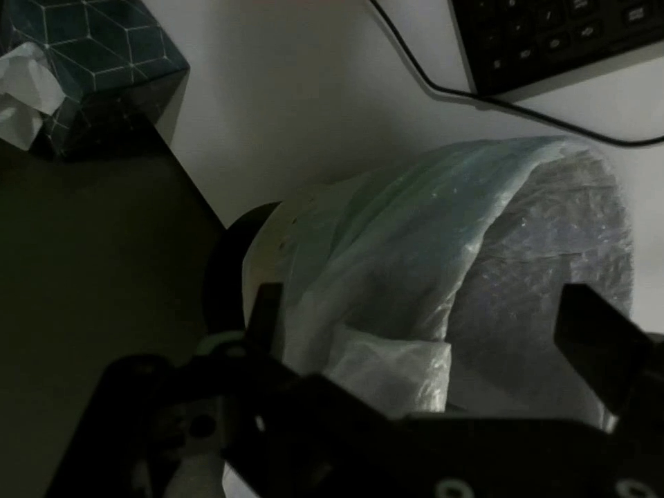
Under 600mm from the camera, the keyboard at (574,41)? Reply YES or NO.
YES
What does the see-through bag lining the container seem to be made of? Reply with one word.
Plastic
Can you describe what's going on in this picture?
A dark gripper reaches in from the bottom of a dimly lit view, in front of a round container lined with a translucent bag. The container lies on its side on a pale surface, with a black keyboard and its cable at the upper right. A dark green tissue box with a geometric line pattern sits at the upper left.
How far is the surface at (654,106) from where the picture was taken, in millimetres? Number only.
342
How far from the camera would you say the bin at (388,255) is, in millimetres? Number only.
251
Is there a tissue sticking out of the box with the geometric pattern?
Yes, a white tissue is sticking out of the patterned box.
